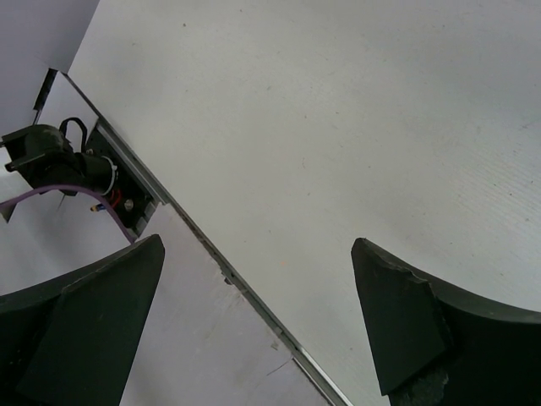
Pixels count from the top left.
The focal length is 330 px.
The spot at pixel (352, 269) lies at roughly 343 mm from the camera.
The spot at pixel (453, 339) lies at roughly 70 mm from the camera.
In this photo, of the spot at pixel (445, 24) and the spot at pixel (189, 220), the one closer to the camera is the spot at pixel (445, 24).
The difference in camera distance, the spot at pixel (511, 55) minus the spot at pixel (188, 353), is -169 mm.
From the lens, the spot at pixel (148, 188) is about 516 mm away.
